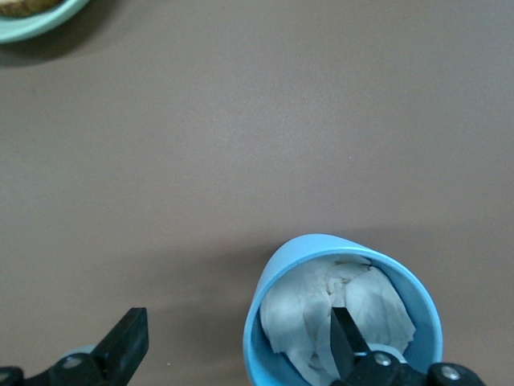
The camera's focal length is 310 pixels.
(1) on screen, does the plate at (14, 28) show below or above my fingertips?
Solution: above
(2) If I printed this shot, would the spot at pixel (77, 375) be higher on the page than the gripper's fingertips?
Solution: no
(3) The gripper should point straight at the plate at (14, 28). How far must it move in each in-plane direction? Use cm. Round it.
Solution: left 15 centimetres, then up 17 centimetres
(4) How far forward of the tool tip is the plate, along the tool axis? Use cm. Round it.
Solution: 5 centimetres
